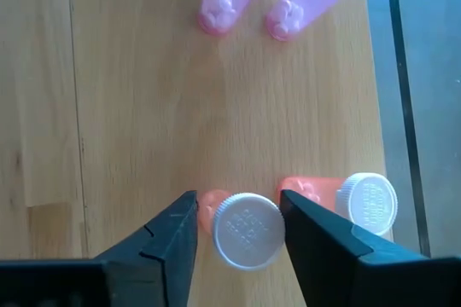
* **end effector aim correction toward the white cap at pixel (x=248, y=230):** right: 0.000 m / down: 0.003 m
